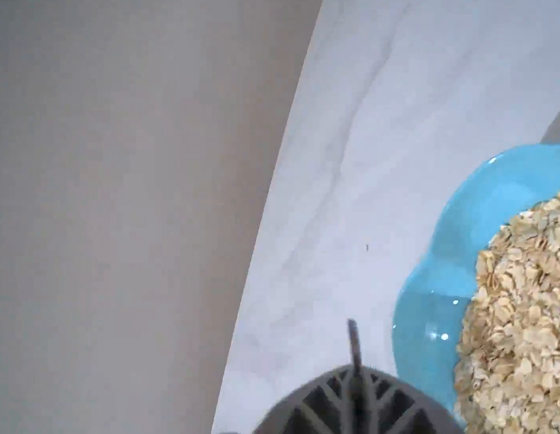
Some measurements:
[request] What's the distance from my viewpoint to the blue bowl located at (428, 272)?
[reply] 8.7 inches
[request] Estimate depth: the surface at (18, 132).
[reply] 32.1 inches
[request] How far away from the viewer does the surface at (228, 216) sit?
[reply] 37.6 inches
